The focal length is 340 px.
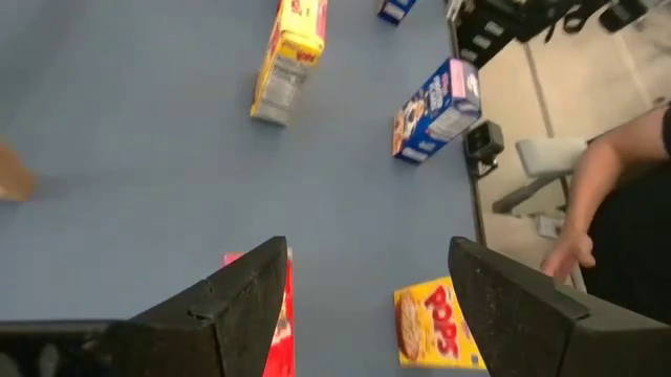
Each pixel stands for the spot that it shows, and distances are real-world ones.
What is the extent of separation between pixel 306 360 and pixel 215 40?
365 mm

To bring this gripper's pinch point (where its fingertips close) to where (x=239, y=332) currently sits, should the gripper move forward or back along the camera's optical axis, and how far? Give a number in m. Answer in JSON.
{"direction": "back", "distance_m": 0.040}

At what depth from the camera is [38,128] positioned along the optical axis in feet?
0.936

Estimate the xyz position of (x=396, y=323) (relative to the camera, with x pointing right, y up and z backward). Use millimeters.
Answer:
(63, -142, -367)

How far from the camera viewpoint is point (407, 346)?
346 millimetres

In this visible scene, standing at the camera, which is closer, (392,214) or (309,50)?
(309,50)

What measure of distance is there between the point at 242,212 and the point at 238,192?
21 mm

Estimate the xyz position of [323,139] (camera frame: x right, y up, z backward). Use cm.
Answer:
(-1.8, 6.3, -41.1)

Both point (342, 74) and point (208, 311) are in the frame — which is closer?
point (208, 311)

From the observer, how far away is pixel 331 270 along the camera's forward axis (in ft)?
1.137

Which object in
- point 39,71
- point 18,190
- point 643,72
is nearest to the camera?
point 18,190

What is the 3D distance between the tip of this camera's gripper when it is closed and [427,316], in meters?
0.247

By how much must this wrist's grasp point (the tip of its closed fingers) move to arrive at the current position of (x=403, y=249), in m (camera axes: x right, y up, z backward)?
(0.065, -0.048, -0.286)

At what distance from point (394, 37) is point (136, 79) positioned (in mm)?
393

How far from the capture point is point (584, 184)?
2.278 feet

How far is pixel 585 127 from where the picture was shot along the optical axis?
252.8cm

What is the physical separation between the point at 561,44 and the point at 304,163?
3.465 meters

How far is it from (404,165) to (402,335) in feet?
0.686

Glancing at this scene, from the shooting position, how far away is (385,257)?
1.248 feet

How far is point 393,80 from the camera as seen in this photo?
1.680 ft

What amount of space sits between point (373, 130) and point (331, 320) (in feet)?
0.815

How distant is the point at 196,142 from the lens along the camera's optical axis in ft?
1.118

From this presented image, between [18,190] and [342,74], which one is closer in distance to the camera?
[18,190]

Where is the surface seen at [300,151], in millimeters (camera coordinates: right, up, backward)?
(-43, 46, -390)

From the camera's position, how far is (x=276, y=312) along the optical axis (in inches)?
3.70

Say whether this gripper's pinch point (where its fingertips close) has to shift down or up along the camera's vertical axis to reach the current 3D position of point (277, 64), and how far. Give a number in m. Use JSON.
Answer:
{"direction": "up", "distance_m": 0.136}

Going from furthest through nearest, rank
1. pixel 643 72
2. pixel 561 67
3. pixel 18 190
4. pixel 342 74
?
1. pixel 643 72
2. pixel 561 67
3. pixel 342 74
4. pixel 18 190
